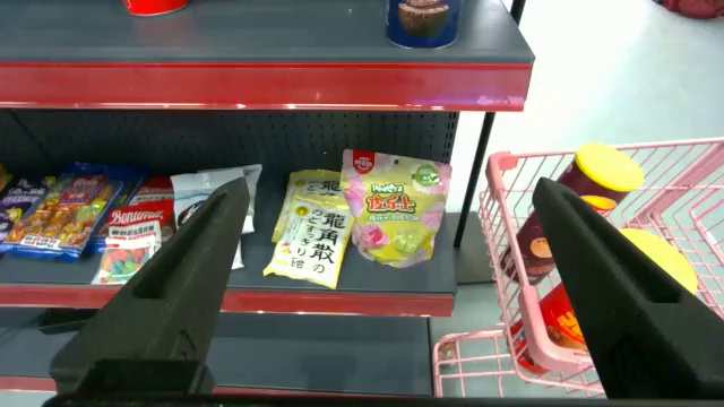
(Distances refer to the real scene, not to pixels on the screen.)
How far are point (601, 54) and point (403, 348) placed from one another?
234.0 cm

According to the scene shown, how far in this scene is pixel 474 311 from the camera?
1.164 meters

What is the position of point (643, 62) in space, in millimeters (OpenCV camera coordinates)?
(1718, -871, 2233)

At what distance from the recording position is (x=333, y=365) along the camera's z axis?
3.054 ft

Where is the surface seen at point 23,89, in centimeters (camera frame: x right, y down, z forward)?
(-30.9, -10.6, 33.7)

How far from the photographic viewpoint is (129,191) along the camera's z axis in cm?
77.5

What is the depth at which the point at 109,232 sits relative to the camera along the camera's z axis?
679 millimetres

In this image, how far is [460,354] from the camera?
99.9 cm

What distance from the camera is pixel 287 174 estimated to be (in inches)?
32.26

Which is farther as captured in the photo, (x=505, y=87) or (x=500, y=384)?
(x=500, y=384)

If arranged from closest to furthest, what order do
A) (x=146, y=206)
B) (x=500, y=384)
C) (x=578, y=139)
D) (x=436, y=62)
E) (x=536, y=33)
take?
1. (x=436, y=62)
2. (x=146, y=206)
3. (x=500, y=384)
4. (x=578, y=139)
5. (x=536, y=33)

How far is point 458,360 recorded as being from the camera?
914 millimetres

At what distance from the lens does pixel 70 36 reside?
366 millimetres

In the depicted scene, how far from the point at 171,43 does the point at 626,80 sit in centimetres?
251.9

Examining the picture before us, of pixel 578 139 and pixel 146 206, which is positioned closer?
pixel 146 206

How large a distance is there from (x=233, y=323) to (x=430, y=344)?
1.736 ft

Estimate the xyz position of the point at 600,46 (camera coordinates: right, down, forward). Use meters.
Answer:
(1.540, -1.022, 2.359)

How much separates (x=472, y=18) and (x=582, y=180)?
204mm

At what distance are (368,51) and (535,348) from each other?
0.319m

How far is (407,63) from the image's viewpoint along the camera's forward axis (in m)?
0.313

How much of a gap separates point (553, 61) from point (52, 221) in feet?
8.310

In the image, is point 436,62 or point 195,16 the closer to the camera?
point 436,62

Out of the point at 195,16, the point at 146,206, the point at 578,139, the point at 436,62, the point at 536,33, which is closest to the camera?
the point at 436,62
